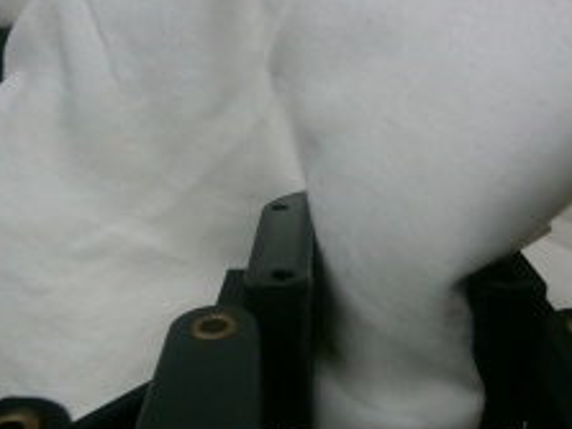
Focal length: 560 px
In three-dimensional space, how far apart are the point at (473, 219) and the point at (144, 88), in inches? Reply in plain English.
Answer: The estimated distance from the point at (144, 88) to the point at (473, 219) is 3 inches.
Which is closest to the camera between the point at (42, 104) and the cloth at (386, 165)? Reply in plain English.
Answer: Of the point at (42, 104) and the cloth at (386, 165), the lower depth value goes to the cloth at (386, 165).
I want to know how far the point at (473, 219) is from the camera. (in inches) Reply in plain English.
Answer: The point at (473, 219) is at a depth of 3 inches.
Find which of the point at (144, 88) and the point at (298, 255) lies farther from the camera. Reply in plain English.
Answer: Checking the point at (144, 88) against the point at (298, 255), the farther from the camera turns out to be the point at (144, 88).
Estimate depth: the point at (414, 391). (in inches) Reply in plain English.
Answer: The point at (414, 391) is at a depth of 3 inches.
